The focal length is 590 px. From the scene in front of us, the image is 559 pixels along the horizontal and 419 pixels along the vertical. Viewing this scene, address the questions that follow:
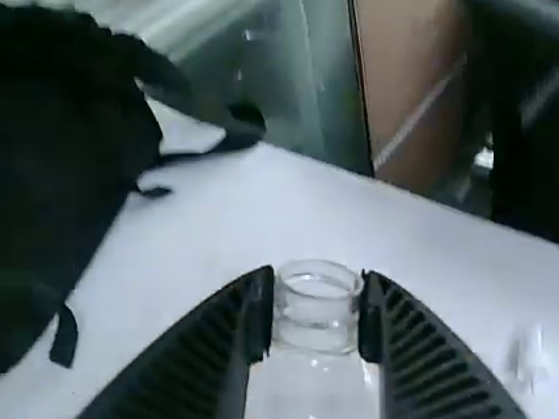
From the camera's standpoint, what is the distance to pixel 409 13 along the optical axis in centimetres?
114.8

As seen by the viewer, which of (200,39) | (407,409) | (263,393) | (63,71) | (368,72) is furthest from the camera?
(368,72)

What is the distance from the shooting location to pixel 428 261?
19.75 inches

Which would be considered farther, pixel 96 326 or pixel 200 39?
pixel 200 39

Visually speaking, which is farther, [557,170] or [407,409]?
[557,170]

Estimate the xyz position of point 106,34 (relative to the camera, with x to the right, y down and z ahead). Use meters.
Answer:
(-0.161, -0.164, 0.582)

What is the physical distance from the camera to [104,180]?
59.3cm

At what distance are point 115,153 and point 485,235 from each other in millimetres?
362

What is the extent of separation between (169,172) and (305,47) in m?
0.47

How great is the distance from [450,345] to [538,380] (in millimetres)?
350

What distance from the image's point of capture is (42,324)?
51.9 cm

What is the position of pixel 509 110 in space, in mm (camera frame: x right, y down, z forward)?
(233, -100, 582)

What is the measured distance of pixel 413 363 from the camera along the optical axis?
0.358 ft

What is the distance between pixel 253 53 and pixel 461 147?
792 mm

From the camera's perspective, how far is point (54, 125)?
0.55 metres

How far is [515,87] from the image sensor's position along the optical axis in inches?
21.42

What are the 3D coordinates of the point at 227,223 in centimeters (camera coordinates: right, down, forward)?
(-5.0, 1.3, 57.8)

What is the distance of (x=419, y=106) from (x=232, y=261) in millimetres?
888

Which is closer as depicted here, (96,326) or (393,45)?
(96,326)

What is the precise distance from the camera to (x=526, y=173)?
2.073 ft

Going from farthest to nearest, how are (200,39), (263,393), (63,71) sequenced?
(200,39) > (63,71) > (263,393)

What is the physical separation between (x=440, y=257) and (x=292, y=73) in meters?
0.60

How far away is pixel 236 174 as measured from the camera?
623mm
